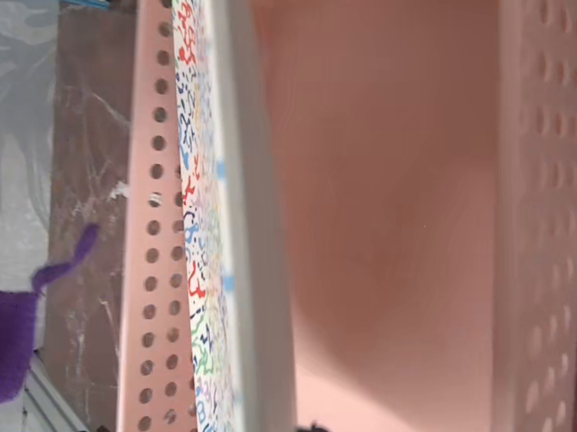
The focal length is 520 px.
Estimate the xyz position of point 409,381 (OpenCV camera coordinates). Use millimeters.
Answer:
(55, 69, 248)

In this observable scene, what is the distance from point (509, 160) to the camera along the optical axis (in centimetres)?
12.9

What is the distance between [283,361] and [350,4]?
226 mm

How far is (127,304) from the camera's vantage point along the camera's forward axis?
29.5 cm

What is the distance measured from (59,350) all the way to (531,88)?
2.061 ft

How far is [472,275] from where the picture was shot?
22.1cm

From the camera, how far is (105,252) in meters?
0.52

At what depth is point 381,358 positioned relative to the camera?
26.0 cm

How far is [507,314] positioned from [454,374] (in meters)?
0.11

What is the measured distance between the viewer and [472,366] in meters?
0.23

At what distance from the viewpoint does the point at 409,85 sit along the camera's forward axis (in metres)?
0.24

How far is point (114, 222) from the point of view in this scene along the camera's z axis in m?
0.51

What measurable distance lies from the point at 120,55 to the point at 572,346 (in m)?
0.44

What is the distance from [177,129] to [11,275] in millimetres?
550

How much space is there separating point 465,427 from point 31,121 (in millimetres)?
660

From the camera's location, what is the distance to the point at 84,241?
22.34 inches

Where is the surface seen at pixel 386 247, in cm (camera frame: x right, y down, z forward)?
(4.7, 1.3, 25.3)

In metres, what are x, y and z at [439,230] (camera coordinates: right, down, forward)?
(0.066, 0.005, 0.231)
